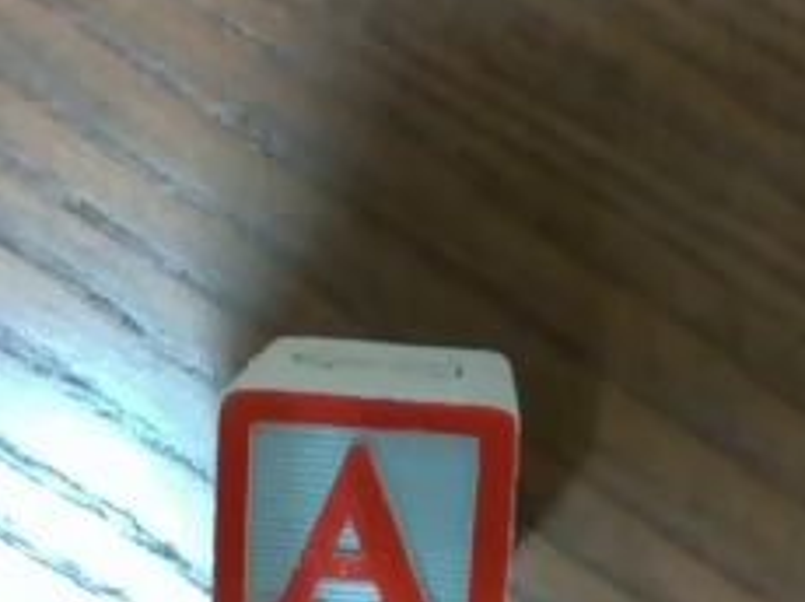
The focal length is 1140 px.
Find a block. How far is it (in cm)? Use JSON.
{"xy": [369, 428], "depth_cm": 11.2}
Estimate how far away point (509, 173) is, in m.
0.137
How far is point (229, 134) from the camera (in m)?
0.138
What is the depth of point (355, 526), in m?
0.113
